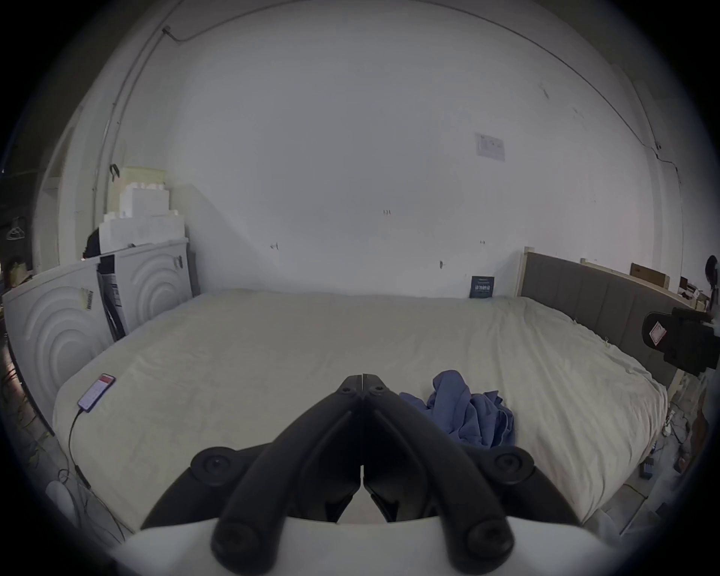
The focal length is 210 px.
- I'd like the distance from the camera to point x=427, y=212.
Options: 1.119 meters | 0.528 meters
- 1.119 meters
- Which of these two is further from the camera: point x=372, y=338, point x=260, y=216?
Options: point x=372, y=338 | point x=260, y=216
- point x=260, y=216
- Given point x=376, y=101 and point x=200, y=258, return the one closer to the camera.
Options: point x=200, y=258 | point x=376, y=101
- point x=376, y=101
- What's the distance from my viewpoint to point x=347, y=182?
Options: 0.507 meters | 2.292 meters | 0.239 meters | 1.078 meters
- 1.078 meters
- From point x=372, y=338, how far is point x=347, y=182?
Options: 0.857 meters | 1.739 meters
- 0.857 meters
- Find the depth of point x=494, y=158.
Options: 0.719 meters | 1.008 meters | 0.366 meters | 0.513 meters
- 1.008 meters
